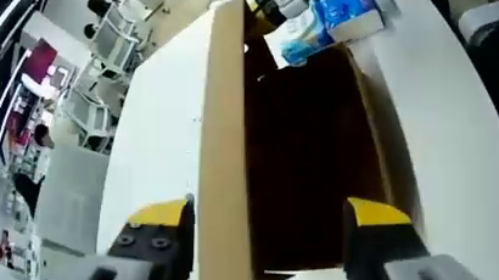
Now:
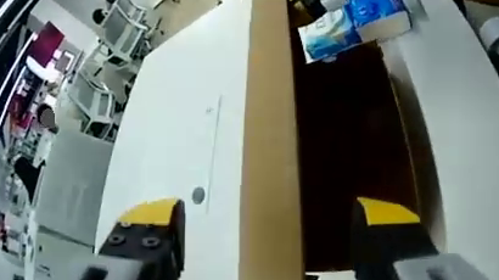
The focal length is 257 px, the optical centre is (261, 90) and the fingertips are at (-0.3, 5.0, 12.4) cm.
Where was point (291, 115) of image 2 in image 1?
[239, 119]
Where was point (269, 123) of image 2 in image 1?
[221, 127]
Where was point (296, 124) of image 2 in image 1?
[243, 127]
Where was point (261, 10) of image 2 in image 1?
[220, 22]
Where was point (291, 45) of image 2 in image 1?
[244, 54]
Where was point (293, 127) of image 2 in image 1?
[240, 130]
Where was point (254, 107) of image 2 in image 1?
[209, 114]
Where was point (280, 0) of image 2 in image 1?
[238, 12]
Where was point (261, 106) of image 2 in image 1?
[214, 112]
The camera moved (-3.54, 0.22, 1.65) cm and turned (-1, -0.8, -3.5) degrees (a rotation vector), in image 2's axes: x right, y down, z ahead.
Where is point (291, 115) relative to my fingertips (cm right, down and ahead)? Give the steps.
In image 1: (239, 119)
Lens distortion: small
Corrected for the turn = (239, 119) rotated by (1, 0.8, 3.5) degrees = (241, 113)
Shift in x = 241 - 291 = -50 px
Pixels from centre = 241 - 261 = -20 px
Depth = (focal length × move right - pixels from centre × move ahead) / shift = (257 × (-3.54) - (-20) × 1.65) / (-50) = (-909.78 - (-33)) / (-50) = -876.78 / (-50) = 17.5 cm
Right of the camera = (x - centre x) × depth / focal length = (291 - 261) × 17.5 / 257 = 2.0 cm
Down from the camera = (y - centre y) × depth / focal length = (115 - 90) × 17.5 / 257 = 1.7 cm
From the fingertips = (right, down, depth) - fingertips = (2.0, 1.7, 17.5) - (-0.3, 5.0, 12.4) = (2.3, -3.3, 5.1) cm
Would closing now pinch that exact spot? no
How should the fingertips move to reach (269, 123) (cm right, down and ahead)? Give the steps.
In image 1: (221, 127)
Lens distortion: small
Corrected for the turn = (221, 127) rotated by (1, 0.8, 3.5) degrees = (223, 120)
Shift in x = 223 - 269 = -46 px
Pixels from centre = 223 - 261 = -38 px
Depth = (focal length × move right - pixels from centre × move ahead) / shift = (257 × (-3.54) - (-38) × 1.65) / (-46) = (-909.78 - (-62.7)) / (-46) = -847.08 / (-46) = 18.4 cm
Right of the camera = (x - centre x) × depth / focal length = (269 - 261) × 18.4 / 257 = 0.6 cm
Down from the camera = (y - centre y) × depth / focal length = (123 - 90) × 18.4 / 257 = 2.4 cm
From the fingertips = (right, down, depth) - fingertips = (0.6, 2.4, 18.4) - (-0.3, 5.0, 12.4) = (0.9, -2.6, 6.0) cm
Would closing now pinch that exact spot? no
